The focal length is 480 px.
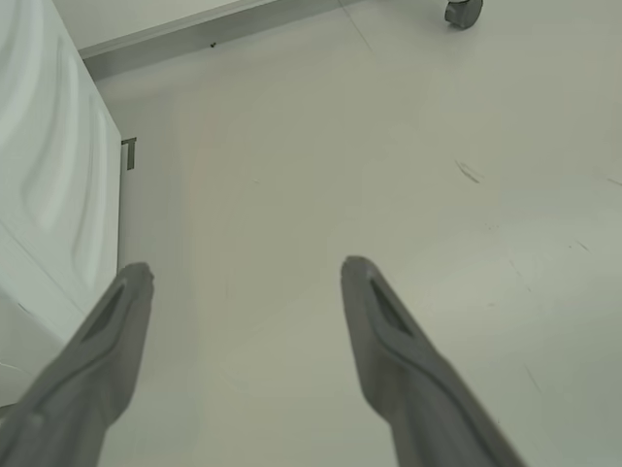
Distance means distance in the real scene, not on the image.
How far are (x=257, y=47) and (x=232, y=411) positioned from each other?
0.679 meters

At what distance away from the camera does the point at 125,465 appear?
0.446 metres

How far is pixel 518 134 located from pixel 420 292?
27.5 cm

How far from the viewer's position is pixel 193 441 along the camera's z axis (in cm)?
45.4

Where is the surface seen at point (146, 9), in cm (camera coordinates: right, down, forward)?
(-28.8, -39.3, 79.8)

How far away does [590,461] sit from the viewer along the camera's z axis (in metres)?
0.413

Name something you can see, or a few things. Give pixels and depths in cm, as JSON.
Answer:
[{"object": "caster", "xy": [464, 11], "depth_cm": 81.1}]

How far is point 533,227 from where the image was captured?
562mm

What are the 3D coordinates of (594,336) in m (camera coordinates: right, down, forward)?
(0.256, 0.094, 0.476)

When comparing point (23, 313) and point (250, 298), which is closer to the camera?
point (23, 313)

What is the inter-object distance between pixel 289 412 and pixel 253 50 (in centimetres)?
67.3

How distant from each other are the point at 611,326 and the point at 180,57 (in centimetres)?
81.3

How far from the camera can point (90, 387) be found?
75mm

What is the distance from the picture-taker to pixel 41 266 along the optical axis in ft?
1.279

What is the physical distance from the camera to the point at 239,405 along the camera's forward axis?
1.545ft

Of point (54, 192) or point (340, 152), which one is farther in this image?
point (340, 152)

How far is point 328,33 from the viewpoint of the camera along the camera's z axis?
0.889 m

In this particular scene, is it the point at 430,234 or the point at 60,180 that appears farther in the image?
the point at 430,234
